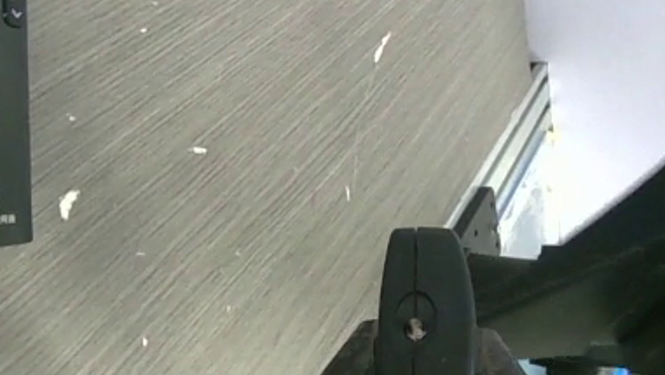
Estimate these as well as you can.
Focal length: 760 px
Operator: Give me the range from the camera to the spot at (7,342).
a) 182.3 cm b) 92.7 cm c) 24.0 cm d) 47.1 cm
Robot: c) 24.0 cm
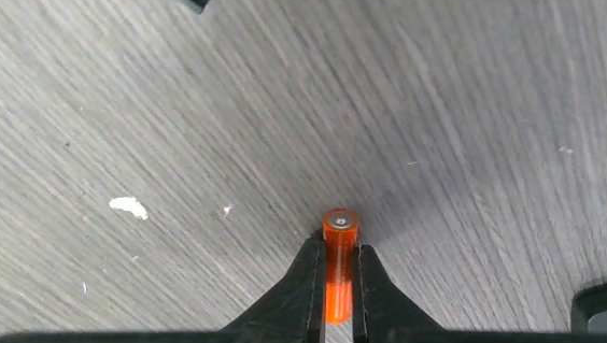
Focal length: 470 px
Operator: Give me the range from the camera to the spot at (36,328).
a) 8.2 cm b) 5.8 cm c) 11.6 cm d) 16.4 cm
Robot: d) 16.4 cm
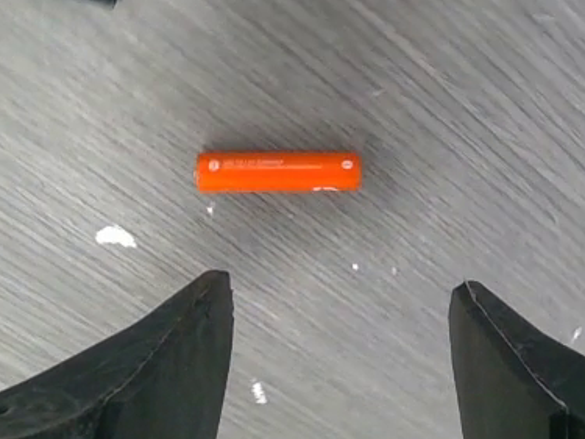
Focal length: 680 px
Operator: Give me the range from the camera to the spot at (337,324).
a) 92.3 cm b) 20.5 cm c) 43.5 cm
Robot: b) 20.5 cm
